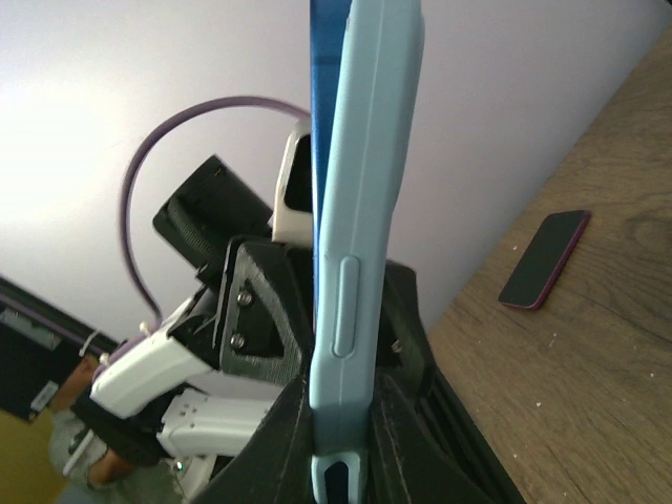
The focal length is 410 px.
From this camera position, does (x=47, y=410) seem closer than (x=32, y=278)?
No

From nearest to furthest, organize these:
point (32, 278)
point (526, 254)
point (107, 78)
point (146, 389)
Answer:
point (146, 389), point (526, 254), point (107, 78), point (32, 278)

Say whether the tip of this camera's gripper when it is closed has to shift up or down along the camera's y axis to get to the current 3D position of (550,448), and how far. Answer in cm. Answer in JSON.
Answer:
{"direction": "down", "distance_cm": 14.4}

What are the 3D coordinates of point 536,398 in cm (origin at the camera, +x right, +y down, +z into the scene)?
(20.5, 14.9, 41.2)

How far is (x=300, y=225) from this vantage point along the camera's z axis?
0.221 m

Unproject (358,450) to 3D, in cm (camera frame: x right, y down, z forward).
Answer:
(0.5, 3.8, 7.7)

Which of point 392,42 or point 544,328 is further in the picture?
point 544,328

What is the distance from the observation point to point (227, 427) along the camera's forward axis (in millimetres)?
439

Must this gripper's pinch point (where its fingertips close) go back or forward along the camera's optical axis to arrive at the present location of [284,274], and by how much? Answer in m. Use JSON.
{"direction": "forward", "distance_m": 0.081}

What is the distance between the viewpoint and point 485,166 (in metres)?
0.695

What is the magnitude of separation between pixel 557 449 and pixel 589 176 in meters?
0.366

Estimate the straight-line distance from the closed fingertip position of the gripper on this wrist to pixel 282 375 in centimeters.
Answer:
6.6

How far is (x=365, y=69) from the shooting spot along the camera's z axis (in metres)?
0.062

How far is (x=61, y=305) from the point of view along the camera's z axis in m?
0.688

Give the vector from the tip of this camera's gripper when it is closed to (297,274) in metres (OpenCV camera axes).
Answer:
(-0.020, -0.023, 0.110)

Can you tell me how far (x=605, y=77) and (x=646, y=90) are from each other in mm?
144

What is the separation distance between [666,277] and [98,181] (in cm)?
73.7

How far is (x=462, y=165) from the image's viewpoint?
692 millimetres

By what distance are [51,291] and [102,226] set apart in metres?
0.148

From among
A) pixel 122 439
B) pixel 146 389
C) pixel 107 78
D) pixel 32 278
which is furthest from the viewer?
pixel 32 278

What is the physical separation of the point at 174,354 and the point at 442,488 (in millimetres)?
367

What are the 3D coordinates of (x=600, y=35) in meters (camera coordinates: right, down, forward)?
(0.433, -0.353, 0.660)

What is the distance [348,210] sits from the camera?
65 millimetres

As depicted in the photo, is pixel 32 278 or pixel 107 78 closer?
pixel 107 78

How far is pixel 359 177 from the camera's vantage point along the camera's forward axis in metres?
0.065

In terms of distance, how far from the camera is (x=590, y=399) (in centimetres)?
36.1

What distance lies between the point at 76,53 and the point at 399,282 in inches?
25.28
